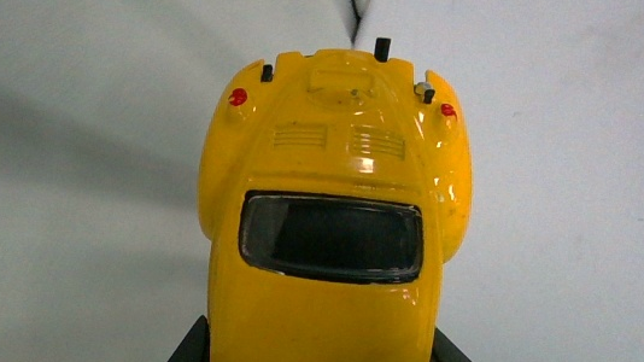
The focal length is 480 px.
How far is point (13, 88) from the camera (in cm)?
13.2
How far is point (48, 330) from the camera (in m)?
0.171
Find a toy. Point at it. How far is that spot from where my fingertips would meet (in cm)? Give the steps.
Where the fingertips would meet: pixel (301, 320), depth ~ 10.2 cm
Toy: pixel (335, 187), depth ~ 7.4 cm
Ahead = object depth - fingertip depth = 7.4 - 10.2 = -2.8 cm
Right of the fingertips ~ 0.3 cm
Down from the fingertips ~ -2.6 cm
Straight-line distance = sqrt(ahead**2 + right**2 + down**2) = sqrt((-2.8)**2 + 0.3**2 + (-2.6)**2) = 3.8 cm
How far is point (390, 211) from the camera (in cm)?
7.3
